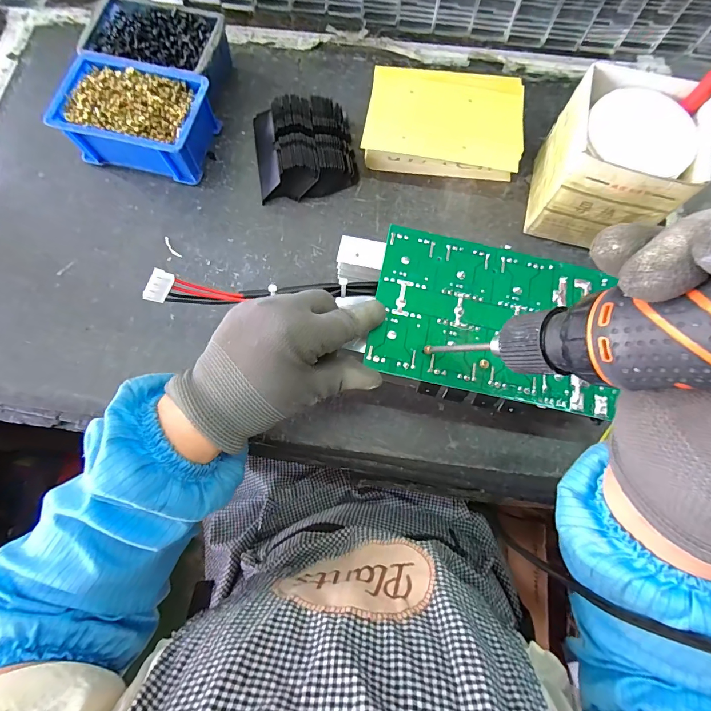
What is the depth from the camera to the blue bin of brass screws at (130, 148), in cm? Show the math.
Edges: (52, 99), (217, 134)
True span parallel to the image plane ≈ 18.9 cm
Span in pixels = sqrt((217 - 52)^2 + (134 - 99)^2) = 169 px
Focal length ≈ 370 px
Distance = focal length * true span / span in pixels = 370 * 18.9 / 169 = 41.4 cm
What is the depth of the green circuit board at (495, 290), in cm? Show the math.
Edges: (366, 340), (615, 392)
True span parallel to the image plane ≈ 20.2 cm
Span in pixels = sqrt((615 - 366)^2 + (392 - 340)^2) = 254 px
Distance = focal length * true span / span in pixels = 370 * 20.2 / 254 = 29.4 cm
